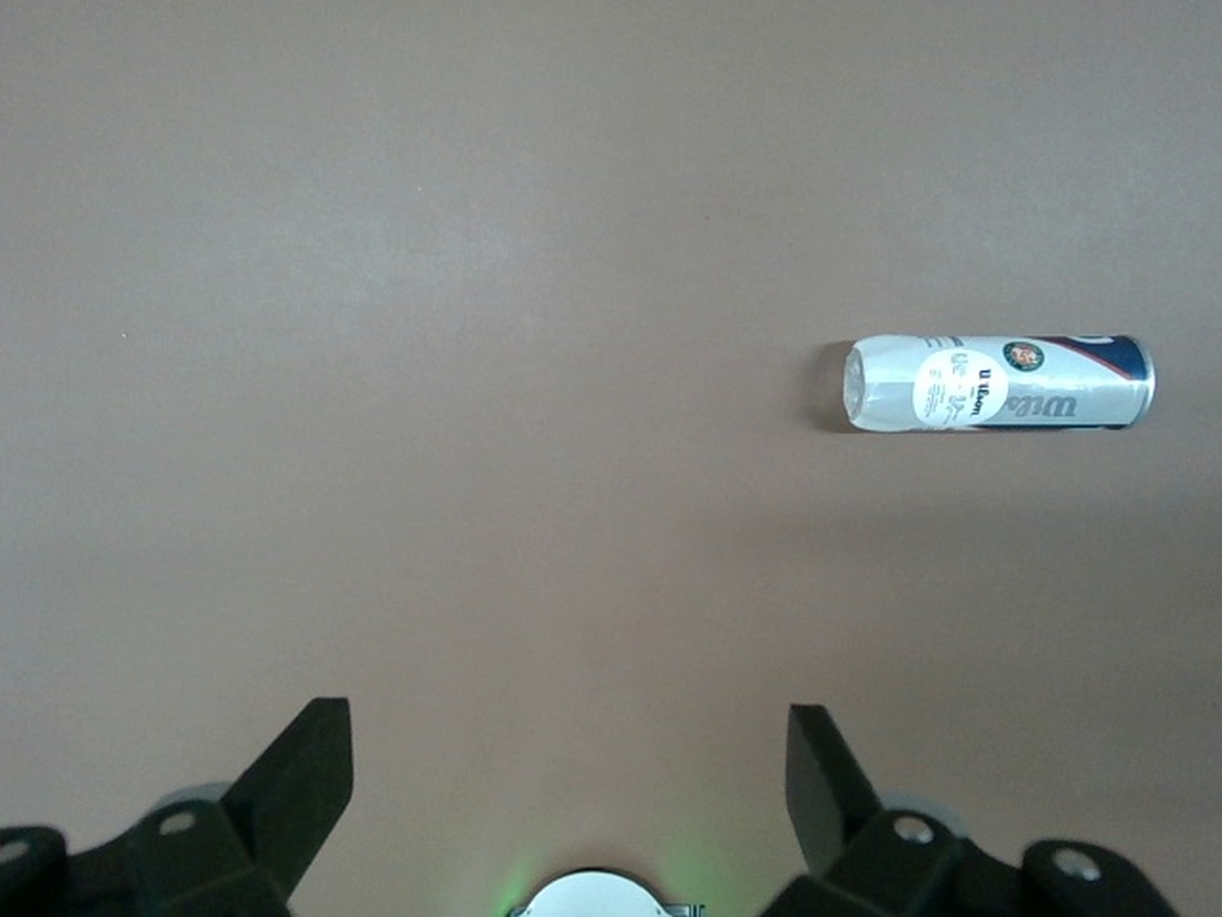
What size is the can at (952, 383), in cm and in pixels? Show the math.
Real span: about 22.4 cm
Edge pixels: (844, 383), (1154, 383)
Apparent span = 1154 - 844 = 310 px
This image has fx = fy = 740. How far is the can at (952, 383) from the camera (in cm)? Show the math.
Distance from the camera = focal length * real span / apparent span = 740 * 22.4 / 310 = 53.5 cm
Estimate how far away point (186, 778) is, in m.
0.714
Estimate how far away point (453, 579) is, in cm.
66.5
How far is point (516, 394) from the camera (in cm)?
63.1
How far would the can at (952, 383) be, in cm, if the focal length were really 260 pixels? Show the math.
Distance from the camera = focal length * real span / apparent span = 260 * 22.4 / 310 = 18.8 cm
